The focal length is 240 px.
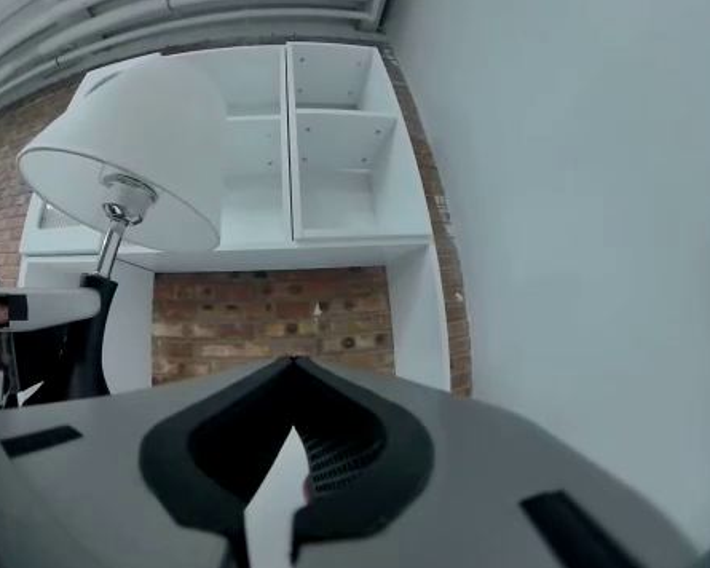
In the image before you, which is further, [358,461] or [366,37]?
[366,37]

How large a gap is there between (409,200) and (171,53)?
1492 millimetres

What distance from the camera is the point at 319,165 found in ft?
2.231

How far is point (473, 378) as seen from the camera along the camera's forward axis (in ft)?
2.816

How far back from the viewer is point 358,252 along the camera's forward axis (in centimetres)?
53.6

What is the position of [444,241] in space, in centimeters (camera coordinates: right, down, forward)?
(33.5, -14.9, 89.3)

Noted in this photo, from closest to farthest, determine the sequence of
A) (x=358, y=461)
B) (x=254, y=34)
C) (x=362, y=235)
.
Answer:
(x=358, y=461) < (x=362, y=235) < (x=254, y=34)

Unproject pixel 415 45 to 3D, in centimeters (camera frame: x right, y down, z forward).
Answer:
(36.1, -110.1, 83.8)

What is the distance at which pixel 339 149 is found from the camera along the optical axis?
2.019ft

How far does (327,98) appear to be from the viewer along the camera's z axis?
0.731m

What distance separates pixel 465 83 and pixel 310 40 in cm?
89.6

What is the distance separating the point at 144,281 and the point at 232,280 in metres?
0.258

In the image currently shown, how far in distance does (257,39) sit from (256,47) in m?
0.727

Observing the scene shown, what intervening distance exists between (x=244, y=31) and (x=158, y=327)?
5.204 ft

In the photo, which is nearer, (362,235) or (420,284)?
(362,235)

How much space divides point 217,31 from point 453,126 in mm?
1392

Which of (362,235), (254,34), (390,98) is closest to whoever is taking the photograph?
(362,235)

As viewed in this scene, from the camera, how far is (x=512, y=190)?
0.637m

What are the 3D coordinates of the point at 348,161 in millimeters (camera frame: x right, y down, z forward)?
(-8, -371, 683)

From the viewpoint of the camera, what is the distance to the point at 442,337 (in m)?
0.500

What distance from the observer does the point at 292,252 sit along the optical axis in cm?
47.4

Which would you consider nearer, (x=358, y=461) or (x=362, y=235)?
(x=358, y=461)

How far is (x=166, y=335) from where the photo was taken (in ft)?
1.963
